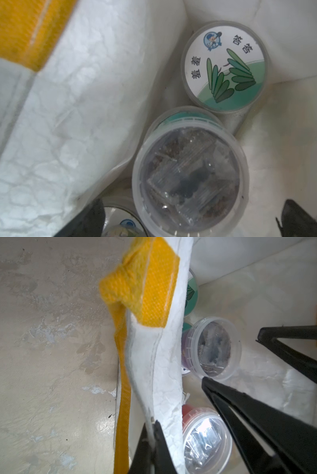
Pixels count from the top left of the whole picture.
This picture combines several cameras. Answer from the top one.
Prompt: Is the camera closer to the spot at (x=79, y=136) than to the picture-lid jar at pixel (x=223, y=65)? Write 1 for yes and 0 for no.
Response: 1

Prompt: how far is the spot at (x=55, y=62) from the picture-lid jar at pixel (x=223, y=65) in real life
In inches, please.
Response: About 5.1 inches apart.

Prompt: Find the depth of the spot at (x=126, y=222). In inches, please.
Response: That's 7.0 inches.

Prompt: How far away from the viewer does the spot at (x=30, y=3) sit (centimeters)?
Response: Depth: 7.9 centimeters.

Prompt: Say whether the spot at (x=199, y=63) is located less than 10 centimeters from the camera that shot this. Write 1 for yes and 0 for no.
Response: 0

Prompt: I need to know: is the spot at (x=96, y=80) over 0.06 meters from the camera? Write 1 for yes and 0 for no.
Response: 1

